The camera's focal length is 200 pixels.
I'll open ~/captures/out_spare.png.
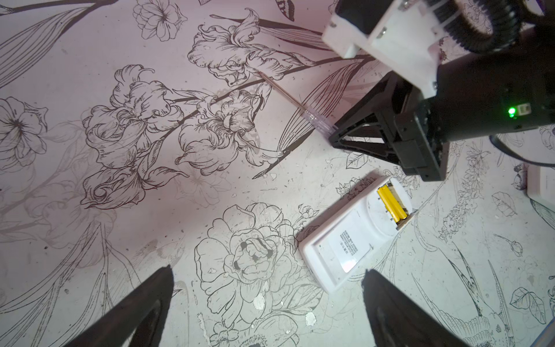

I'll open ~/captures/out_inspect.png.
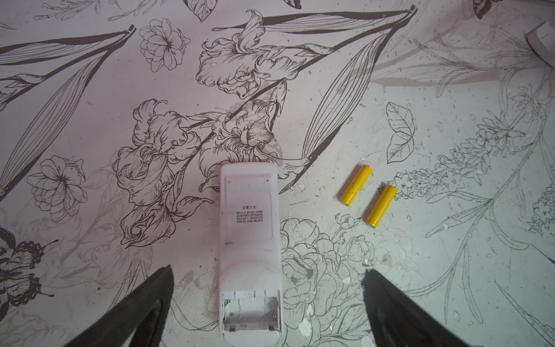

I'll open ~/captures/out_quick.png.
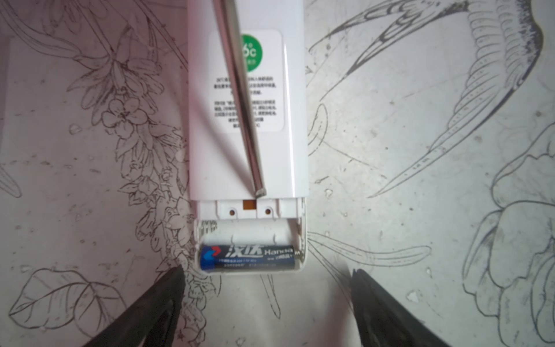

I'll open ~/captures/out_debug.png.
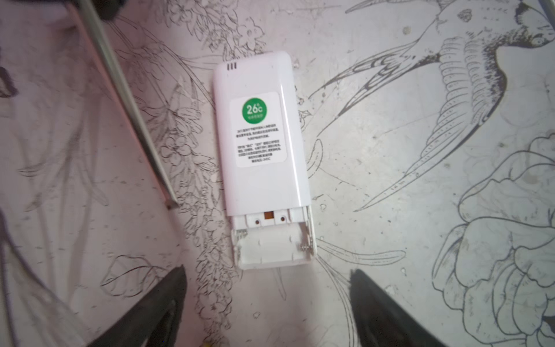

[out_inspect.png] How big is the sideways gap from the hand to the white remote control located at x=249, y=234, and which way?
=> 14 mm left
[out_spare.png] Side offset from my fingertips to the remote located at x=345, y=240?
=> 87 mm right
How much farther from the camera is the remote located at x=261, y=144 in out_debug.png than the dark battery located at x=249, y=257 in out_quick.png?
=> 33 mm
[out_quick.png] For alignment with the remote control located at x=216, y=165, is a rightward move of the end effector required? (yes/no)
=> no
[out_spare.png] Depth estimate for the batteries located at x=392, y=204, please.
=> 233 mm
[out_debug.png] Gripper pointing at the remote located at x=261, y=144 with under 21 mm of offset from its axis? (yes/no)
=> no
